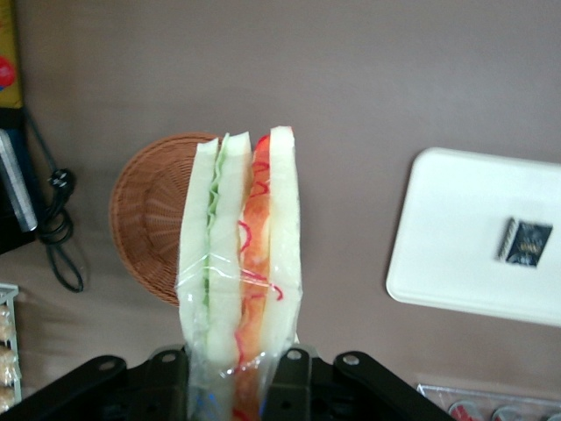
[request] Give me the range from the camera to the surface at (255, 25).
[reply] It's about 50.8 centimeters away.
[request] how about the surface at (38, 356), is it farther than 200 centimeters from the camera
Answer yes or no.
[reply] No
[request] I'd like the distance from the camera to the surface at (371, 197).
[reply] 56.1 centimeters or so.
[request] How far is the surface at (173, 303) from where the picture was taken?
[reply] The surface at (173, 303) sits about 57.6 centimeters away.
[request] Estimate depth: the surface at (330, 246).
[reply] It's 58.7 centimeters away.
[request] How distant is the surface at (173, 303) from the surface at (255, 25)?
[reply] About 46.2 centimeters, straight-line.
